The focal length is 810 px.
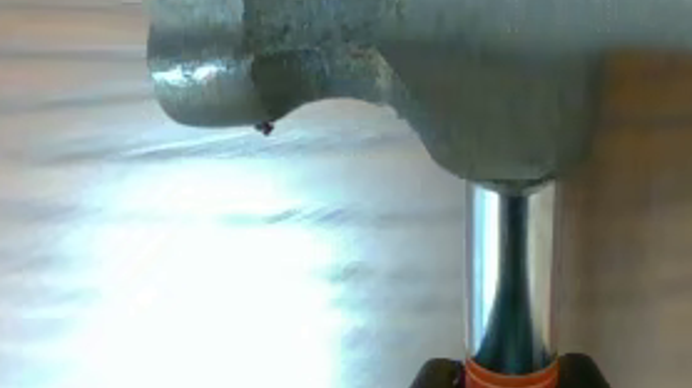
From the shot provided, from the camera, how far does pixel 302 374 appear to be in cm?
13.8

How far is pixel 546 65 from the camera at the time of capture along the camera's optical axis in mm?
74

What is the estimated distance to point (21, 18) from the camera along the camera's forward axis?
121 mm

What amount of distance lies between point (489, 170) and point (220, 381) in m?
0.078

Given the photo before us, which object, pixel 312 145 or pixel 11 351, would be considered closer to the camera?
pixel 312 145

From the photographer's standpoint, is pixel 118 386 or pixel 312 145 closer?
pixel 312 145

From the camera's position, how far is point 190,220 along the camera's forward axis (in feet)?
0.424

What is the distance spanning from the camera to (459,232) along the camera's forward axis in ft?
0.402

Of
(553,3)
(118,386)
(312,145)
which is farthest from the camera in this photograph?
(118,386)

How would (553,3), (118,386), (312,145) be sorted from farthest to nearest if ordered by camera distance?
(118,386), (312,145), (553,3)

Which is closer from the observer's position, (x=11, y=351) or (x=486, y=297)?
(x=486, y=297)

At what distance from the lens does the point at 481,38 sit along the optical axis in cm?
7.3

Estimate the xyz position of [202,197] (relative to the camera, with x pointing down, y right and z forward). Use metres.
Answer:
(0.000, -0.021, 0.127)

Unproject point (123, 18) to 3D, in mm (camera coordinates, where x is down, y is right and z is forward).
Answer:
(-25, -30, 118)

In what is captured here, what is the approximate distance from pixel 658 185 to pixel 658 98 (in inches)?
0.53

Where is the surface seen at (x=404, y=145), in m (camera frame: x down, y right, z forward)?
(-0.007, 0.009, 0.118)

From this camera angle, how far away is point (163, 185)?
0.419ft

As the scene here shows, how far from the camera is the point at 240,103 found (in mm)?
74

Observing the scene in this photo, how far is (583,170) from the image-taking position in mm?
115

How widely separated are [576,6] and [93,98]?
7.8 cm

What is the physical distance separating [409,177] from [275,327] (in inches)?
1.34

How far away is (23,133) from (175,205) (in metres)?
0.024
